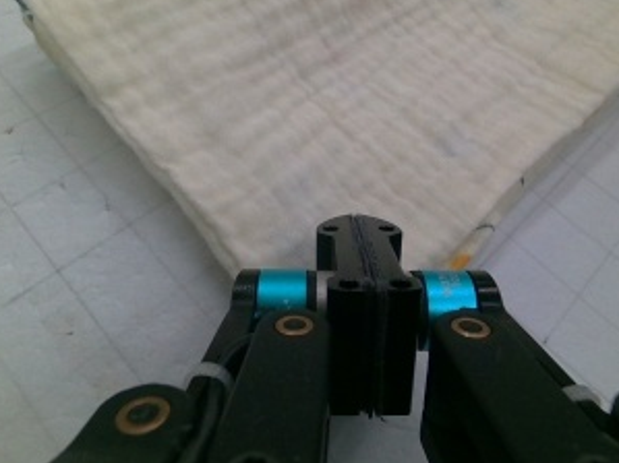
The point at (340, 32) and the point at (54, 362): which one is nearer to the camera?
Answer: point at (54, 362)
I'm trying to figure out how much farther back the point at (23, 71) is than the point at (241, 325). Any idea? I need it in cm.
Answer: 6.0
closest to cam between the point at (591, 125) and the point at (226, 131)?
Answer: point at (226, 131)
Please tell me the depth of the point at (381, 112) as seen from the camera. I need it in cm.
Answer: 14.9
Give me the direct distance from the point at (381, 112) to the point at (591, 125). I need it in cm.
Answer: 7.7
